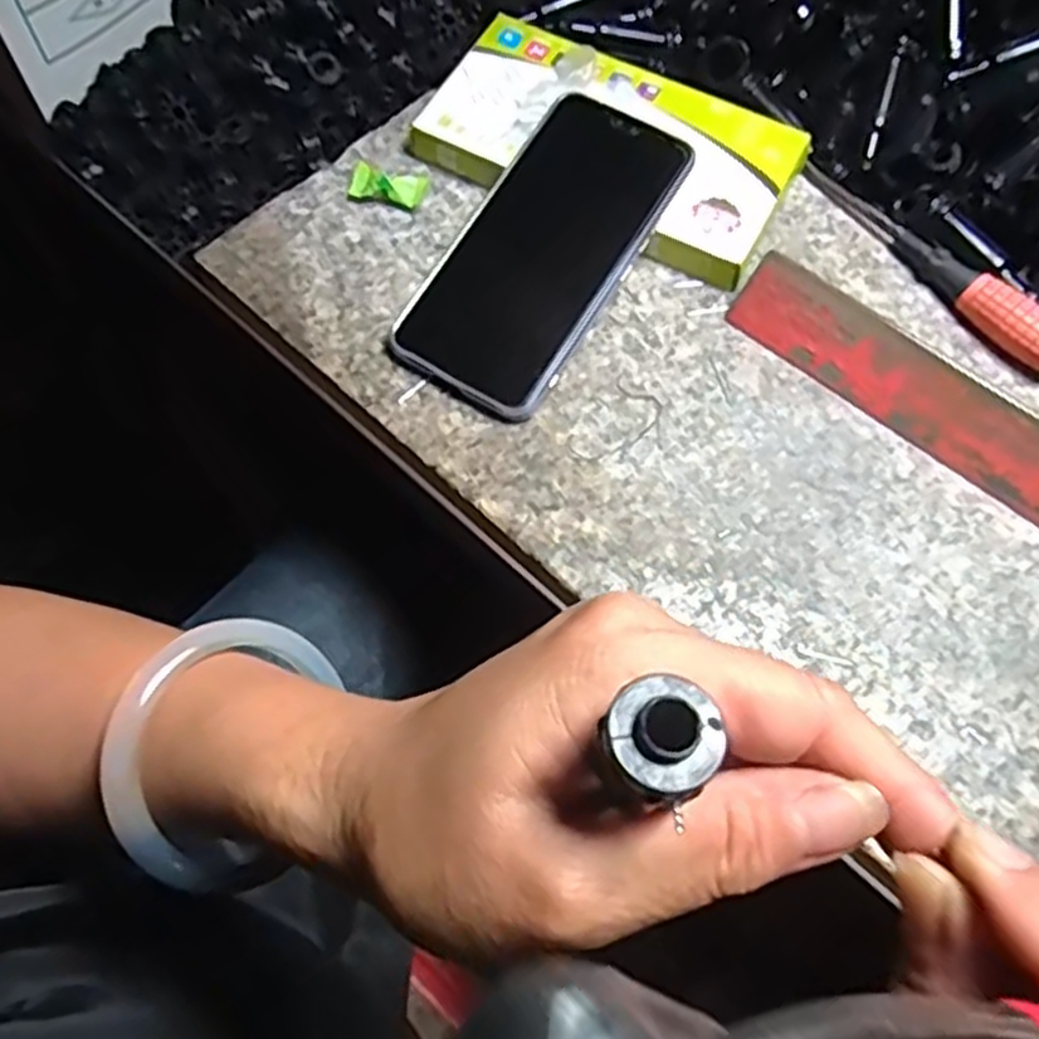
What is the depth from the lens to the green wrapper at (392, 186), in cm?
42.6
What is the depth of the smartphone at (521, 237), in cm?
39.4
